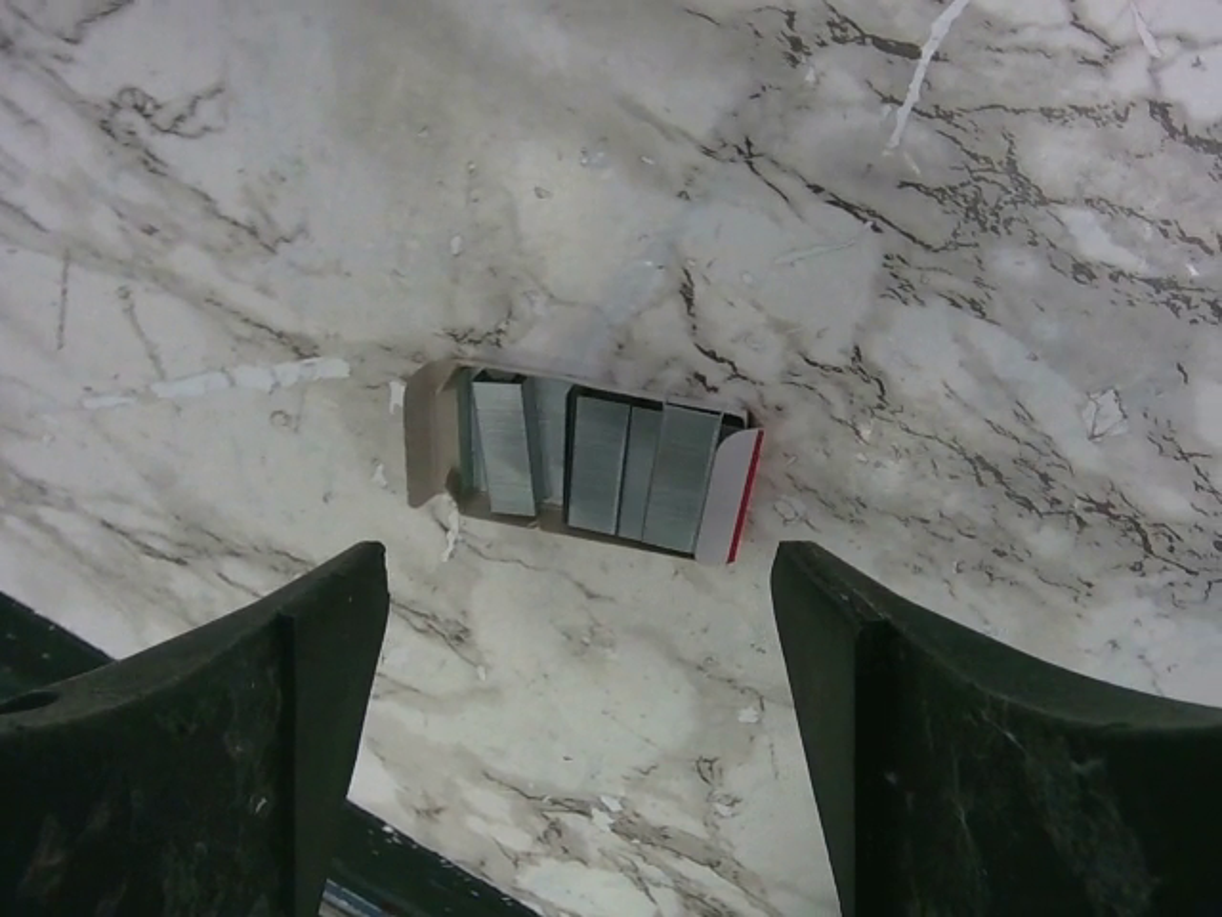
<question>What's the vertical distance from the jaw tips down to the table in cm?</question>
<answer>approximately 4.2 cm</answer>
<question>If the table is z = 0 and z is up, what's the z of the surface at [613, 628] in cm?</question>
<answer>approximately 0.0 cm</answer>
